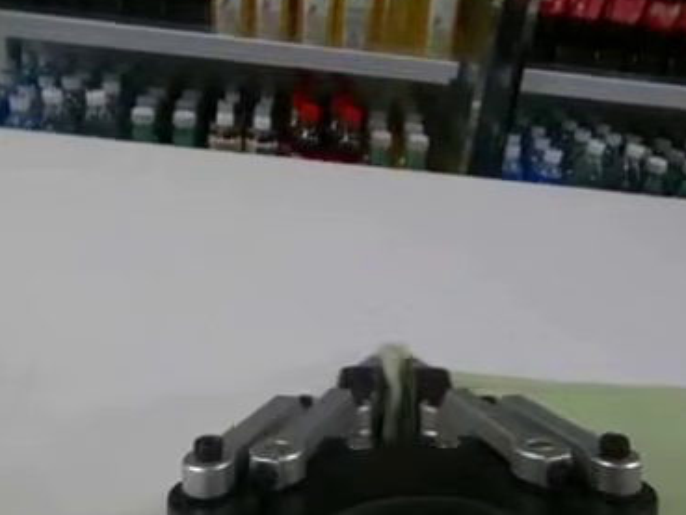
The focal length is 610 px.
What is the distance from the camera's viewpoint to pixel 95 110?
107.0 cm

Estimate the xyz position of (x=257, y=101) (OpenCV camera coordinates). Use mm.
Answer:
(-162, -297, 1152)

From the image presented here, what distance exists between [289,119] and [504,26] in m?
0.419

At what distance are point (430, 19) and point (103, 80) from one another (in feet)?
1.933

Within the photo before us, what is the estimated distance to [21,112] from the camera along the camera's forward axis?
3.429ft

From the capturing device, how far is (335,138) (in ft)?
3.629

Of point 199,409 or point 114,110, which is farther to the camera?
point 114,110

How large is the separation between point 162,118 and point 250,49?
0.722ft

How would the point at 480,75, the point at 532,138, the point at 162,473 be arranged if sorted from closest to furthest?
the point at 162,473
the point at 480,75
the point at 532,138

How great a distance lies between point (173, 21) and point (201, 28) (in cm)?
4.9

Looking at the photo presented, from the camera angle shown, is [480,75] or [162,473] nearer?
[162,473]

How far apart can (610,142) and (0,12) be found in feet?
3.690

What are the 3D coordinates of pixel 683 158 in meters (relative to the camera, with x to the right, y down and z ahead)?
(0.691, -0.200, 1.207)

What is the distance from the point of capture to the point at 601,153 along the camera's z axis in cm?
115.2

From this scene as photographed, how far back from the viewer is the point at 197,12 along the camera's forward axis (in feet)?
3.326

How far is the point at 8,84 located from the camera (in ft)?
3.530

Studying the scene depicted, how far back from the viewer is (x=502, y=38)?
0.971 metres

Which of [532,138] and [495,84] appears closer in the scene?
[495,84]

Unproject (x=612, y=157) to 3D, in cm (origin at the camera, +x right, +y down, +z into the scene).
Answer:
(52.8, -19.7, 117.1)

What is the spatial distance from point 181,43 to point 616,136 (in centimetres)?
85.1

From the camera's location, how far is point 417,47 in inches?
41.67

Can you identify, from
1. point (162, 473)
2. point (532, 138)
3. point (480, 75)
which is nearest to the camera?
point (162, 473)

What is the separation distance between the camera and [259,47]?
1003 millimetres
